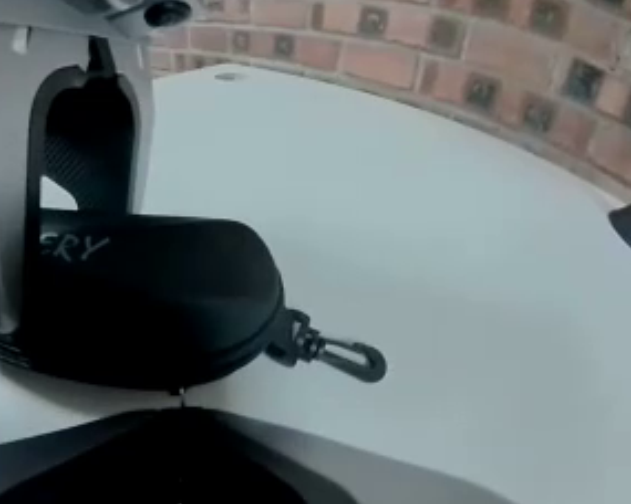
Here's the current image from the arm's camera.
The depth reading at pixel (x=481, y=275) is 9.0 inches.
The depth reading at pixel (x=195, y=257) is 4.1 inches.
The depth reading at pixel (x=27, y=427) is 3.6 inches.
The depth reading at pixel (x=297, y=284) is 7.4 inches.
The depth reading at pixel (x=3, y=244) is 2.6 inches.
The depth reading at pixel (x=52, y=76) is 2.7 inches.
